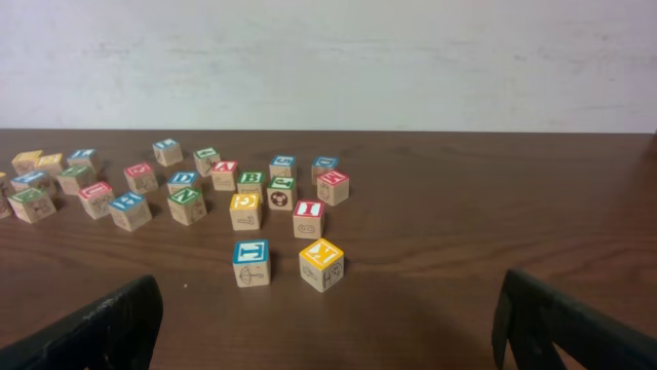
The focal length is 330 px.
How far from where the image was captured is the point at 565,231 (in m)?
0.373

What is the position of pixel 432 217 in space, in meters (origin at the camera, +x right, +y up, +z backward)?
(0.128, -0.040, -0.398)

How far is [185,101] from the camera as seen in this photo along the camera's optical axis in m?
0.607

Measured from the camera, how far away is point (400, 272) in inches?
12.79

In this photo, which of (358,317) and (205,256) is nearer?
(358,317)

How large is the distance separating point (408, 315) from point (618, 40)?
563 mm

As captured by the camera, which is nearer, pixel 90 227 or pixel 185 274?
pixel 185 274

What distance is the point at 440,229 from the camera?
379 millimetres

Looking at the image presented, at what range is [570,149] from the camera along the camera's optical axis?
0.546 metres

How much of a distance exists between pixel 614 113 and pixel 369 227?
20.65 inches

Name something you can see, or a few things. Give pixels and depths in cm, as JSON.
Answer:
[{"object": "cube", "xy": [223, 168], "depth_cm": 44.2}]

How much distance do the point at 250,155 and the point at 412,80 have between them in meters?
0.299

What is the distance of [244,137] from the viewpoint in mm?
600

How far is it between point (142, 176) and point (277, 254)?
225mm

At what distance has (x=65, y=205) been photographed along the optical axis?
16.76 inches

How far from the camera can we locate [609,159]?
517 mm

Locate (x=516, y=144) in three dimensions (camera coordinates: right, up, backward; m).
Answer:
(0.326, 0.066, -0.564)

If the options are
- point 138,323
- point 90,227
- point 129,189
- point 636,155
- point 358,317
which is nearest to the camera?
point 138,323
